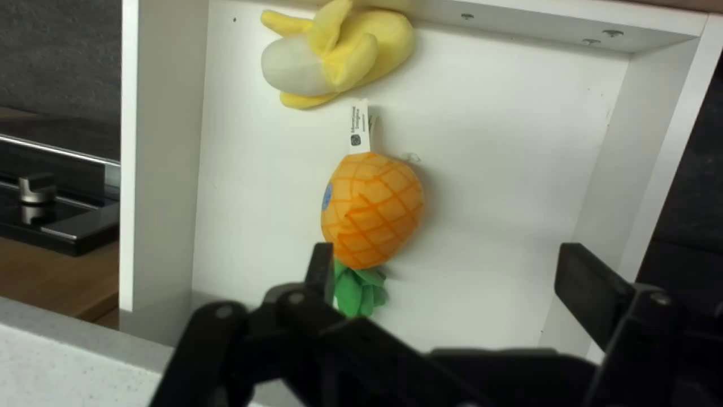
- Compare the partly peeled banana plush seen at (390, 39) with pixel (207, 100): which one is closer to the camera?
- the partly peeled banana plush seen at (390, 39)
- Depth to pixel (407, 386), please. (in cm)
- 7.7 cm
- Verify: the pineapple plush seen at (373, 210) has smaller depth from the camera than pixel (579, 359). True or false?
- false
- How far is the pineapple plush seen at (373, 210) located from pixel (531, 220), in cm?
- 15.1 cm
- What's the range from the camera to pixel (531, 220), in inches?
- 14.6 in
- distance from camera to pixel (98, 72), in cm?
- 123.4 cm
